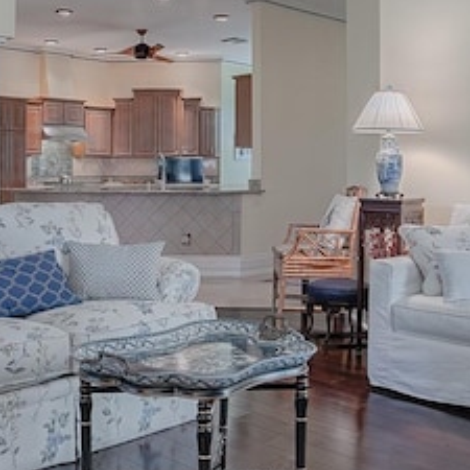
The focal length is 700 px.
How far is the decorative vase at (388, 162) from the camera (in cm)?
414.5
